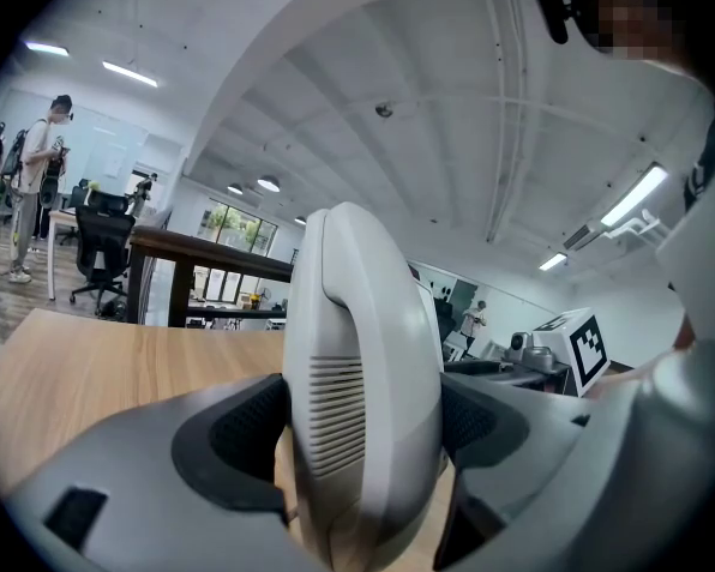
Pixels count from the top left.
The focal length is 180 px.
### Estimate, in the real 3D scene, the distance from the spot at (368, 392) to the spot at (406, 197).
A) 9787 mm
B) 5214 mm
B)

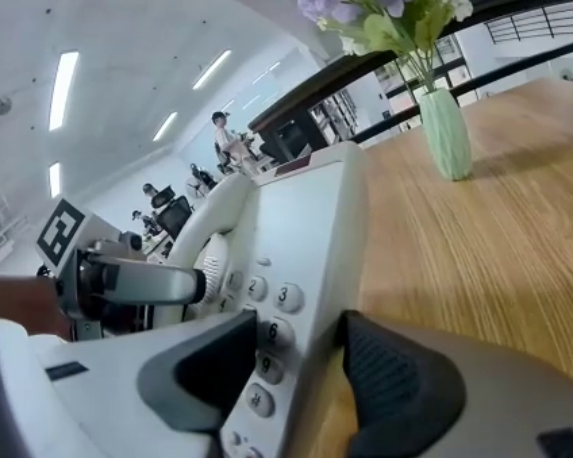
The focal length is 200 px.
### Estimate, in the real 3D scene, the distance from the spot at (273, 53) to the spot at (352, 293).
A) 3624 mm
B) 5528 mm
B)

